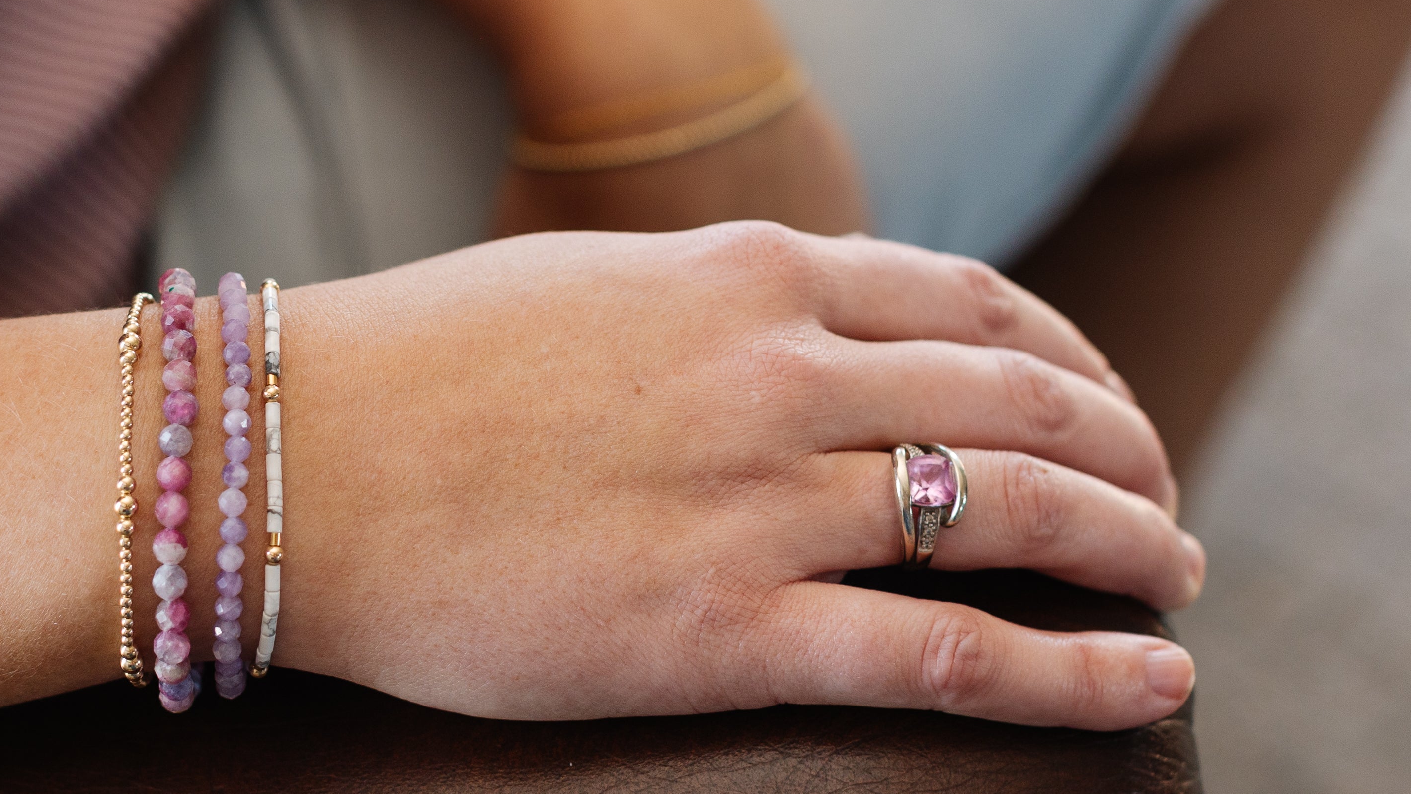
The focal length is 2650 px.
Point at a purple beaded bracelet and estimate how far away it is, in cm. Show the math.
Position in the image: (175, 490)
Opposite edges: (170, 708), (175, 267)
Apparent size = sqrt((175 - 170)^2 + (708 - 267)^2) = 441 px
Actual size: about 6.9 cm
Depth = focal length * actual size / apparent size = 2650 * 6.9 / 441 = 41.5 cm
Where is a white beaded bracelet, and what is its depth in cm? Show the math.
Position in the image: (273, 485)
Opposite edges: (262, 675), (273, 281)
Apparent size = sqrt((273 - 262)^2 + (675 - 281)^2) = 394 px
Actual size: about 6.2 cm
Depth = focal length * actual size / apparent size = 2650 * 6.2 / 394 = 41.7 cm
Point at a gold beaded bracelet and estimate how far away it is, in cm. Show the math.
Position in the image: (126, 485)
Opposite edges: (126, 678), (134, 295)
Apparent size = sqrt((134 - 126)^2 + (678 - 295)^2) = 383 px
Actual size: about 6.2 cm
Depth = focal length * actual size / apparent size = 2650 * 6.2 / 383 = 42.9 cm
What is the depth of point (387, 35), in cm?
57.8
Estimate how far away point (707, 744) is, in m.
0.409
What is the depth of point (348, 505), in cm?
42.0
